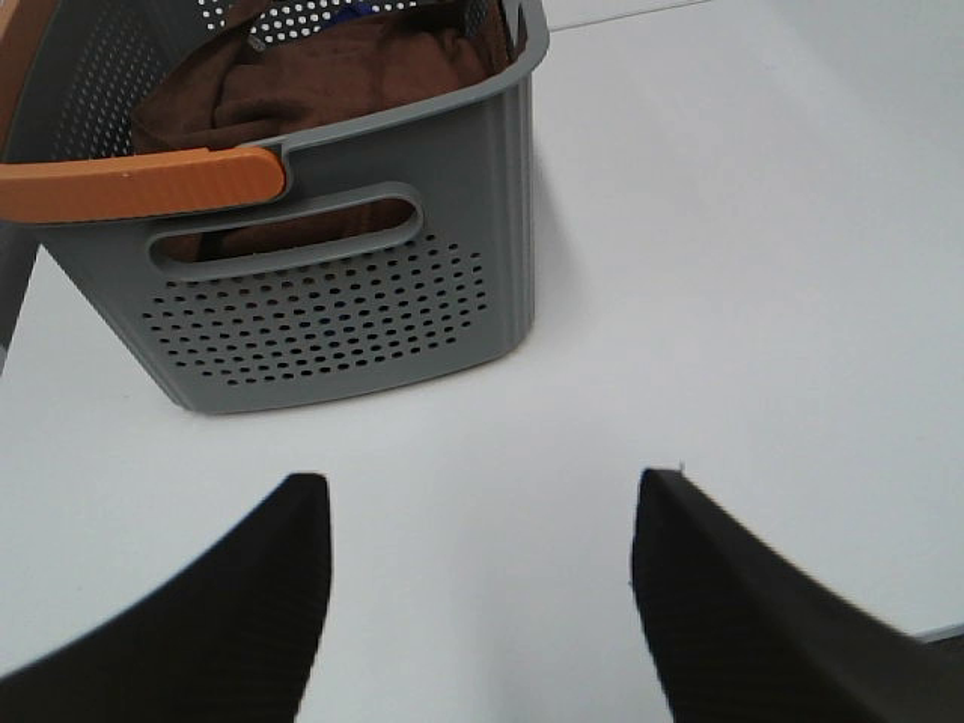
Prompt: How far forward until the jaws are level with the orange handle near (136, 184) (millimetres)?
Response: 192

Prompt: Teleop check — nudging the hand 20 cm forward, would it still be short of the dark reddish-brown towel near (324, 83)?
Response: Yep.

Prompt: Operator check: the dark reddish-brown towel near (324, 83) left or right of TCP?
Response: left

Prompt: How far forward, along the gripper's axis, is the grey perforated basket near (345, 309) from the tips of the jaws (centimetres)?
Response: 25.4

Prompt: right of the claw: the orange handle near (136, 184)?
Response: Nope.

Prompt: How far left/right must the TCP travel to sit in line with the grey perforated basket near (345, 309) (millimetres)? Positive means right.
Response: -64

